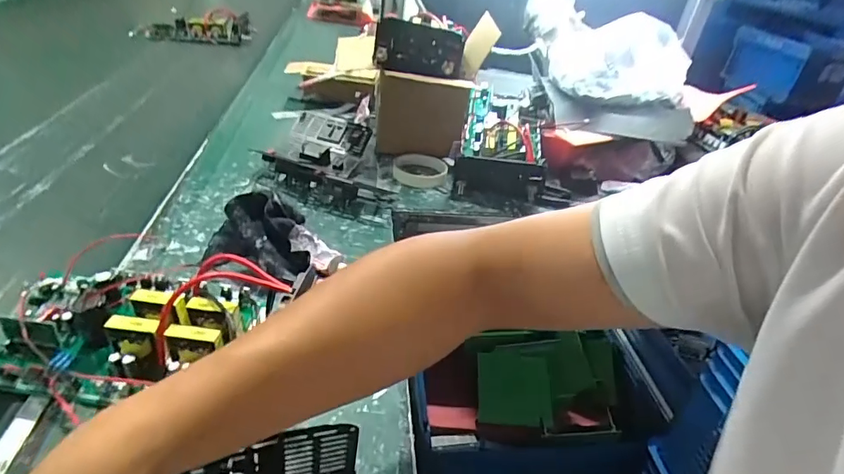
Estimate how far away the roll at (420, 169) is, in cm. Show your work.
Edge pixels: (392, 167), (447, 174)
Actual size: about 8.7 cm
Size in the image = sqrt((447 - 392)^2 + (174 - 167)^2) = 55 px
Focal length: about 470 px
Distance = focal length * actual size / size in the image = 470 * 8.7 / 55 = 74.3 cm
